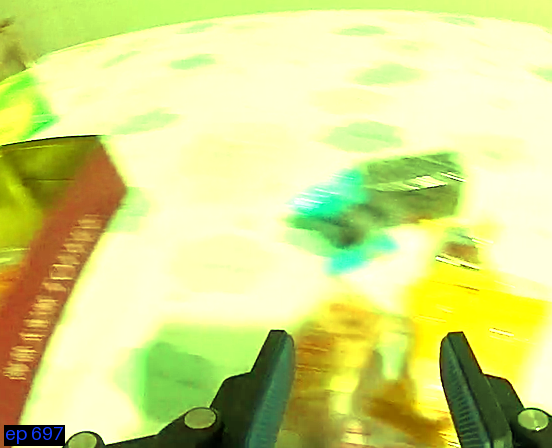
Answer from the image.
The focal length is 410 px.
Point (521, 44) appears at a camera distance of 37 centimeters.
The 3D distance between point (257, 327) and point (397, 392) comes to 8 centimeters.
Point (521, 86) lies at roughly 31 centimeters from the camera.
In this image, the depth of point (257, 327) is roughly 21 centimeters.
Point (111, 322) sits 23 centimeters from the camera.
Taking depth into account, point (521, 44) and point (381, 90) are 20 centimeters apart.
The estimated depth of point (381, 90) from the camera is 34 centimeters.
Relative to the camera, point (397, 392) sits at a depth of 16 centimeters.
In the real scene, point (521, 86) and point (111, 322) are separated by 38 centimeters, point to point.
